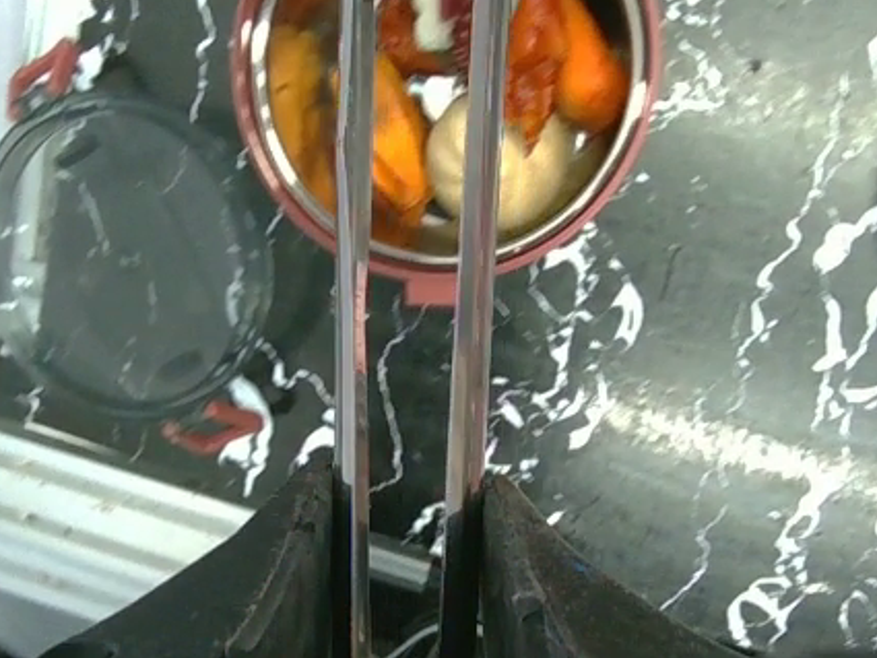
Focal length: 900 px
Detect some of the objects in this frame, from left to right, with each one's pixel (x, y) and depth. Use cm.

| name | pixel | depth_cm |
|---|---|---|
| orange carrot | [399, 141] | 37.4 |
| white food piece | [531, 182] | 35.8 |

